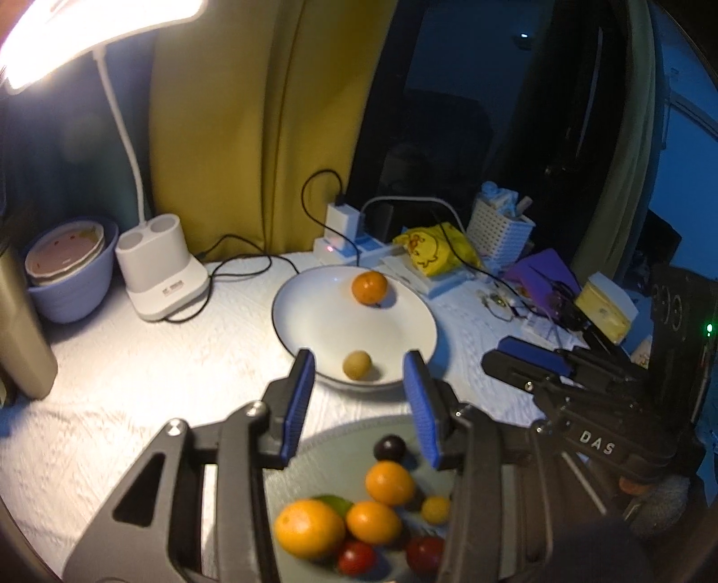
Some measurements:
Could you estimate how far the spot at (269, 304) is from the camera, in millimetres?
313 mm
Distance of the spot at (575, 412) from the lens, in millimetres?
88 mm
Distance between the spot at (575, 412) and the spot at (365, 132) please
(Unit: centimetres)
43.5 cm
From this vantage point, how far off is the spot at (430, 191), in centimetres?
62.6 cm
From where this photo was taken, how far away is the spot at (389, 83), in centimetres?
34.1 cm
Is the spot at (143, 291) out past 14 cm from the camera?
Yes
